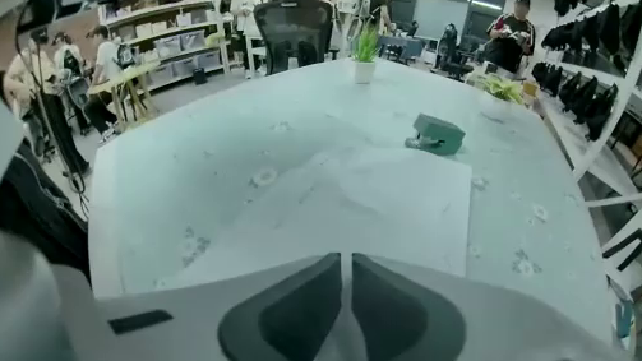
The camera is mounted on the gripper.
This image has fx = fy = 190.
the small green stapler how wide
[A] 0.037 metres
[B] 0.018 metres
[A] 0.037 metres
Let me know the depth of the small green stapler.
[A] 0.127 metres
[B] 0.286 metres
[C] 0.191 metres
[C] 0.191 metres
